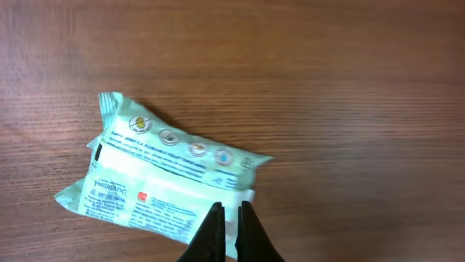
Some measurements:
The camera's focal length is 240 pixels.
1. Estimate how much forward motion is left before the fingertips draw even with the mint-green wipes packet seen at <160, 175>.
51 millimetres
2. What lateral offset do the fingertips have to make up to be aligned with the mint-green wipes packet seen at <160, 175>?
45 millimetres left
